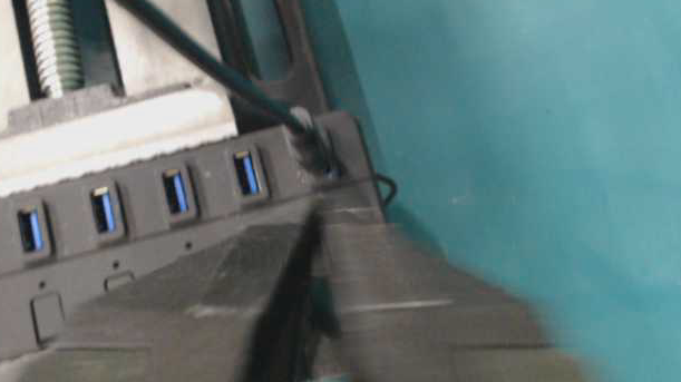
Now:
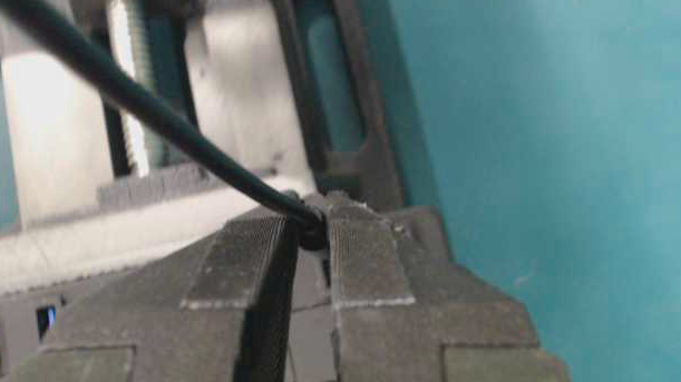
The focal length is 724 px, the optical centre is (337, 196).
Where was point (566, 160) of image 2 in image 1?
[497, 80]
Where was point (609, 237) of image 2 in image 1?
[543, 154]
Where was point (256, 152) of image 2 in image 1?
[176, 77]
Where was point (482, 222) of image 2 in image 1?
[414, 145]
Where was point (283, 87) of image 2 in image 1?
[202, 12]
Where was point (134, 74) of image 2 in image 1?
[44, 2]
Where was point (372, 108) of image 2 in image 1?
[298, 35]
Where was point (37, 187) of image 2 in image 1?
out of view
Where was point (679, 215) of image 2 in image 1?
[612, 129]
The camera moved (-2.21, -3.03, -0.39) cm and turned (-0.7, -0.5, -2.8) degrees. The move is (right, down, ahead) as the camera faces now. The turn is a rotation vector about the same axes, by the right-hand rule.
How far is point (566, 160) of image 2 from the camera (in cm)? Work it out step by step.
Same point in image 1: (497, 80)
Lens distortion: small
With the camera's turn undone = (497, 80) rotated by (0.7, 0.5, 2.8) degrees = (510, 79)
Disparity in y = 79 − 160 = -81 px
Pixels from centre = 79 − 196 = -117 px
Depth = (focal length × move down − pixels from centre × move ahead) ÷ disparity = (724 × (-3.03) − (-117) × (-0.39)) ÷ (-81) = (-2193.72 − 45.63) ÷ (-81) = -2239.35 ÷ (-81) = 27.6 cm
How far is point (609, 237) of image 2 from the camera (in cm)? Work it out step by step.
Same point in image 1: (543, 154)
Lens distortion: small
With the camera's turn undone = (543, 154) rotated by (0.7, 0.5, 2.8) degrees = (552, 155)
Disparity in y = 155 − 237 = -82 px
Pixels from centre = 155 − 196 = -41 px
Depth = (focal length × move down − pixels from centre × move ahead) ÷ disparity = (724 × (-3.03) − (-41) × (-0.39)) ÷ (-82) = (-2193.72 − 15.99) ÷ (-82) = -2209.71 ÷ (-82) = 26.9 cm
